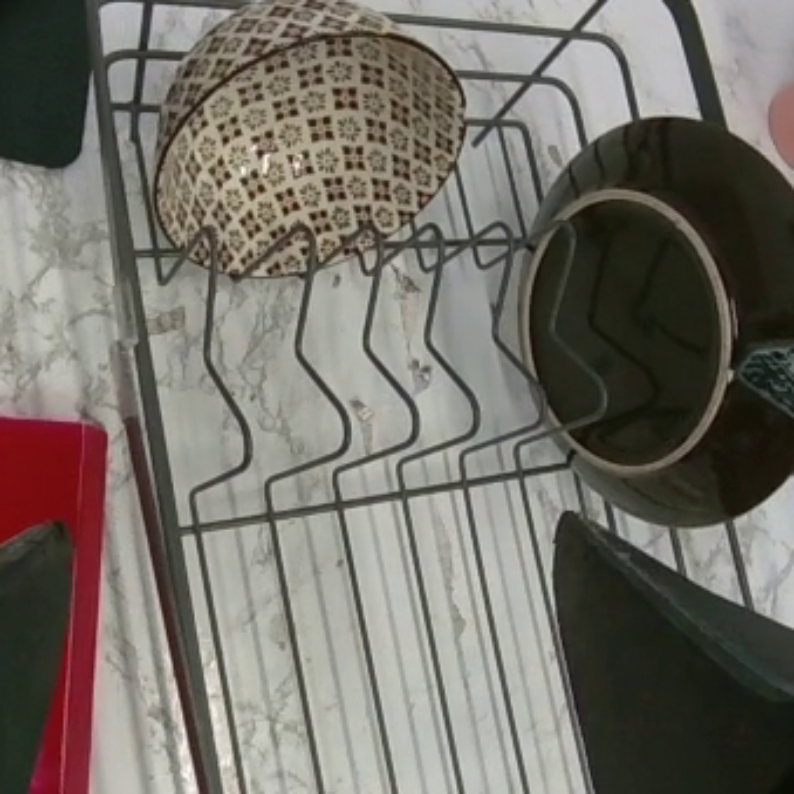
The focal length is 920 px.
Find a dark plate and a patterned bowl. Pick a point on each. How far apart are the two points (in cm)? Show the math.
Dark plate: pixel (685, 261), depth ≈ 33.1 cm
Patterned bowl: pixel (310, 120), depth ≈ 30.6 cm
Offset across the image ≈ 14.1 cm
Depth offset = 33.1 - 30.6 = 2.5 cm
Distance = sqrt(offset across the image^2 + depth offset^2) = sqrt(14.1^2 + 2.5^2) = 14.3 cm
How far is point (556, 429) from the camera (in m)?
0.378
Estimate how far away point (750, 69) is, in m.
0.562
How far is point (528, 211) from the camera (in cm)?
46.8
